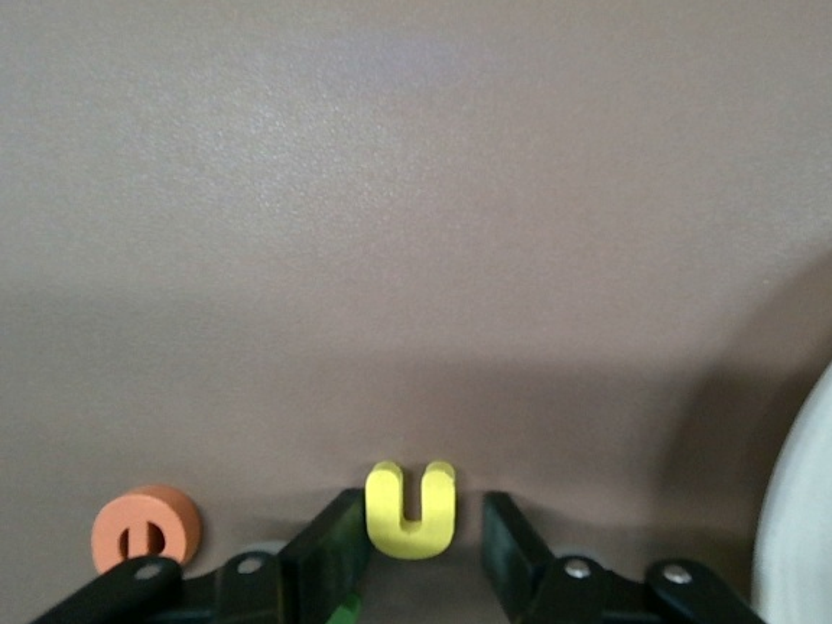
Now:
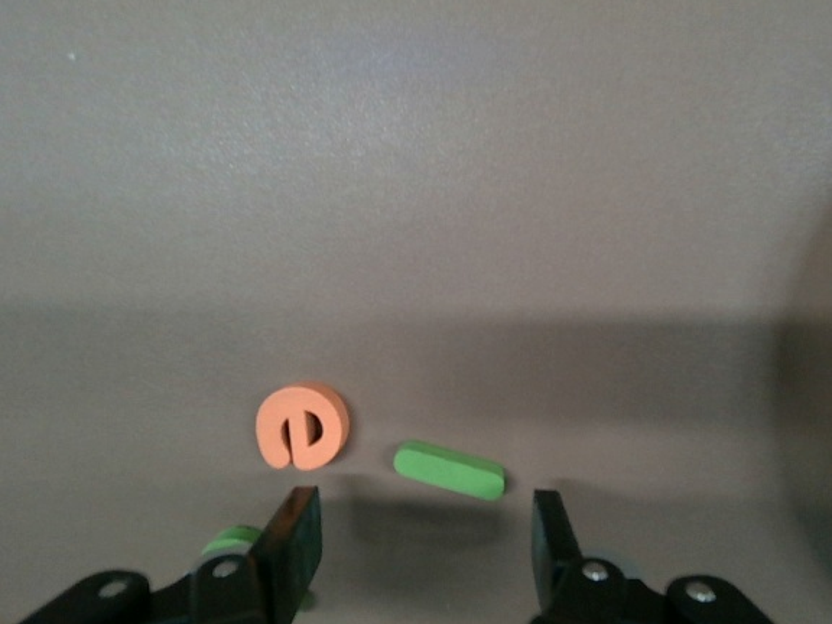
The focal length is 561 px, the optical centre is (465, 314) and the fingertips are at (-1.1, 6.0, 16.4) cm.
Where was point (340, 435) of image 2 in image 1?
[184, 546]
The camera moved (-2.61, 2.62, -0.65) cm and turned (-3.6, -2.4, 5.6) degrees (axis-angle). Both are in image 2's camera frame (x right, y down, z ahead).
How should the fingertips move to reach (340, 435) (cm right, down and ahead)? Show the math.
Match in image 1: (184, 546)
Lens distortion: small
Corrected for the turn = (184, 546) rotated by (3.6, 2.4, -5.6) degrees = (240, 526)
Disparity in x = 240 - 340 = -100 px
Pixels from centre = 240 - 465 = -225 px
Depth = (focal length · move right - pixels from centre · move ahead) / disparity = (561 · (-2.61) - (-225) · (-0.65)) / (-100) = (-1464.21 - 146.25) / (-100) = -1610.46 / (-100) = 16.1 cm
Right of the camera = (x - centre x) · depth / focal length = (340 - 465) · 16.1 / 561 = -3.6 cm
Down from the camera = (y - centre y) · depth / focal length = (435 - 314) · 16.1 / 561 = 3.5 cm
Offset = (right, down, depth) - fingertips = (-3.6, 3.5, 16.1) - (-1.1, 6.0, 16.4) = (-2.5, -2.5, -0.3) cm
Between the fingers? no
